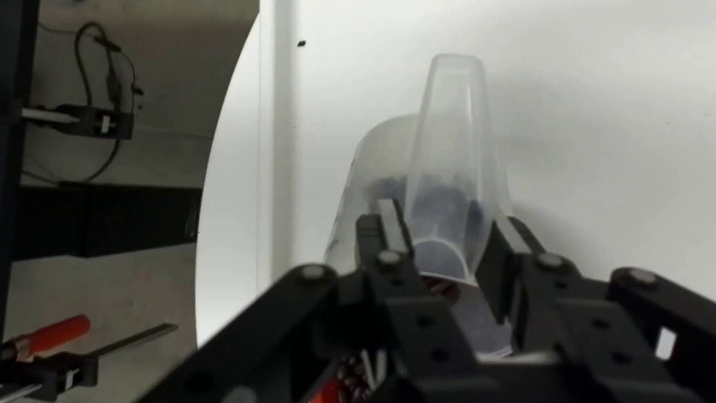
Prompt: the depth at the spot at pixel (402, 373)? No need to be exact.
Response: 9 cm

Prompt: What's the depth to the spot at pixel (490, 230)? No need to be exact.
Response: 15 cm

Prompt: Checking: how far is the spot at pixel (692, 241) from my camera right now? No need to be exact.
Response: 33 cm

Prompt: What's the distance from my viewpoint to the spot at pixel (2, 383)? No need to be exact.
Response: 38 cm

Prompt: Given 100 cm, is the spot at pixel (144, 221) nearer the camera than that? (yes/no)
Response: Yes

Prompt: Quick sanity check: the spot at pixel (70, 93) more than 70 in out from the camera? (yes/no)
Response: No

